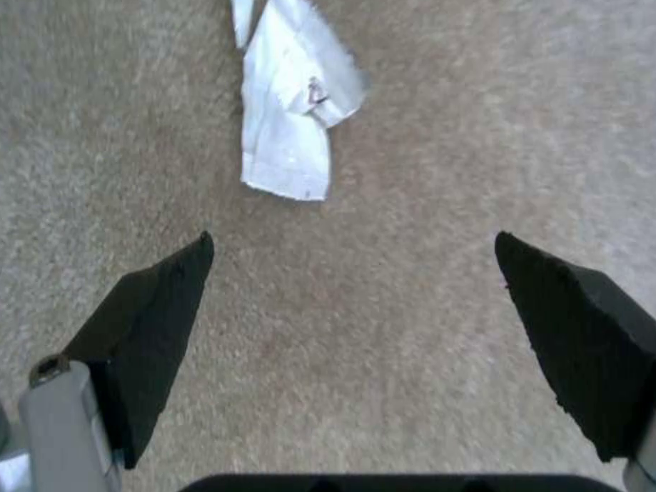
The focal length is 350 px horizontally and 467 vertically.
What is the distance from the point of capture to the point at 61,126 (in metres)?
0.168

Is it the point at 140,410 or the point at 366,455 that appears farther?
the point at 366,455

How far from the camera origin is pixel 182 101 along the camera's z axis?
0.181m

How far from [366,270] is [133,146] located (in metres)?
0.136

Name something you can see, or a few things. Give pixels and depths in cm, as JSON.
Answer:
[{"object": "paper scrap", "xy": [293, 134], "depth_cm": 17.7}]

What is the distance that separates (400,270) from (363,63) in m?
0.094

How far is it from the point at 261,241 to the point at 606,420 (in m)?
0.156

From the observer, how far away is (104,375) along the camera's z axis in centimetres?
6.8

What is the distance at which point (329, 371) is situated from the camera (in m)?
0.206

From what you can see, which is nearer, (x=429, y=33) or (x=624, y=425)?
(x=624, y=425)

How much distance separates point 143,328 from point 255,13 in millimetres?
140

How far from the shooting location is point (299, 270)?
7.79 inches

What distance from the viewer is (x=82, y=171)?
0.562 feet

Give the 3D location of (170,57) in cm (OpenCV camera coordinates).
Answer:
(-8.2, -7.3, 17.8)

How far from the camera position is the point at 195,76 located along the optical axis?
18.1 centimetres

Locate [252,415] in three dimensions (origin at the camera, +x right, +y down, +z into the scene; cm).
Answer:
(-4.4, 7.3, 19.8)

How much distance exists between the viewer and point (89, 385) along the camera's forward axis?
0.067 meters
